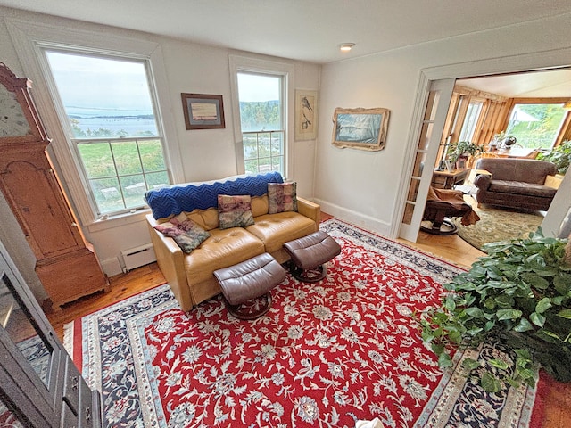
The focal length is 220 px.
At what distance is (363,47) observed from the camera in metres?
2.51

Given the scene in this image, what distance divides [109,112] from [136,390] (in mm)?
2320

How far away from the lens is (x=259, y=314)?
1.91m

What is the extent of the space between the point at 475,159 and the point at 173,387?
7.98m

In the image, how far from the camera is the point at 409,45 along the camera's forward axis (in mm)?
2430

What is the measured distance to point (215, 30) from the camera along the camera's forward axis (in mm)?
2006

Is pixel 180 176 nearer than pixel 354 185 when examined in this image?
Yes

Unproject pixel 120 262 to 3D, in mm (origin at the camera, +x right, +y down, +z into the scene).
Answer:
(-1794, 530, 2447)

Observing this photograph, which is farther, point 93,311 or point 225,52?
point 225,52

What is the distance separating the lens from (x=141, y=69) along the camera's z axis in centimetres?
222

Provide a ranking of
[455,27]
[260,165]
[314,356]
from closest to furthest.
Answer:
[314,356], [455,27], [260,165]

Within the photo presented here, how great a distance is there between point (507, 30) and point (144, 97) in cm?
334

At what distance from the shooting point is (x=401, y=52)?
254 cm

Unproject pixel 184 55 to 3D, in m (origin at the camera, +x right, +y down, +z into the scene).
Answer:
(-1.05, -1.65, 2.34)

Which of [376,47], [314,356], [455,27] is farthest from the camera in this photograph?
[376,47]

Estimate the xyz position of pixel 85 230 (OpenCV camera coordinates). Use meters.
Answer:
(-1.97, 0.16, 2.21)

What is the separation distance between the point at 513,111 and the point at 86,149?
9.46m

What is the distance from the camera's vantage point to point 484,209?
13.9 ft

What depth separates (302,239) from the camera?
2.41 m

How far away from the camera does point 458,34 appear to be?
6.87ft

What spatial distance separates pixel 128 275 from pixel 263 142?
237 centimetres

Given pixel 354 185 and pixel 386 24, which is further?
pixel 354 185

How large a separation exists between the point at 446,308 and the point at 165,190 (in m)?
2.82
